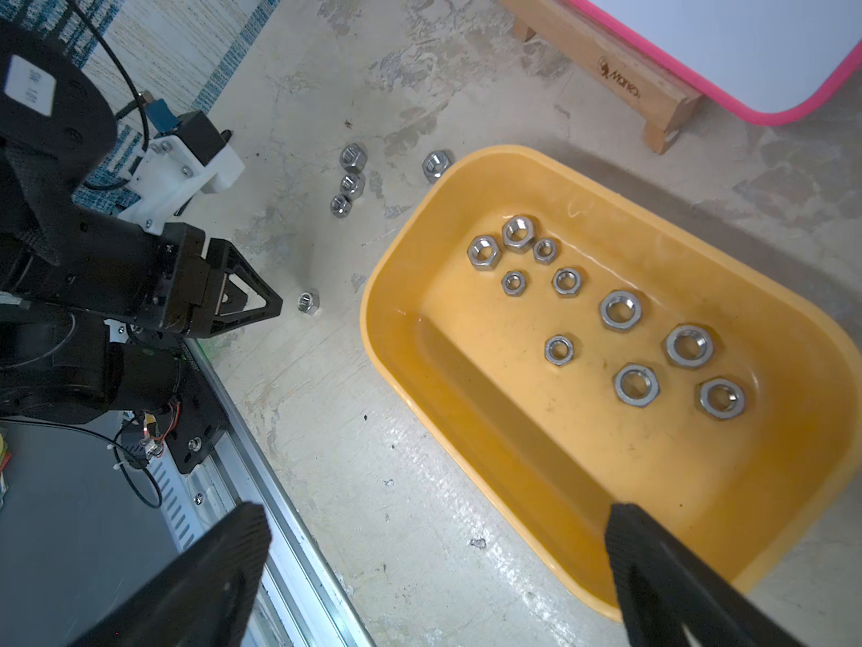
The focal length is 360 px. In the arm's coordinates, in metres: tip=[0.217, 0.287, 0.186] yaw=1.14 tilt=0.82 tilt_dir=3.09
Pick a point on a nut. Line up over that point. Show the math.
Nut: pixel (484, 252)
Spot straight below the gripper: (531, 472)
Error right in the picture: about -0.028 m
Error up in the picture: about 0.156 m
Picture right, in the arm's axes = (cos(yaw), sin(yaw)) = (cos(1.14), sin(1.14)) = (0.418, 0.909)
Picture up, in the arm's axes = (-sin(yaw), cos(yaw)) = (-0.909, 0.418)
Move = error right * picture right + error up * picture up = -0.028 * (0.418, 0.909) + 0.156 * (-0.909, 0.418) = (-0.154, 0.040) m
Goal = tip + move = (0.217, 0.287) + (-0.154, 0.040) = (0.063, 0.327) m
Distance to move = sqrt((-0.154)^2 + 0.040^2) = 0.159 m
Lined up before the move (within 0.02 m)? 0.159 >= 0.02, so no
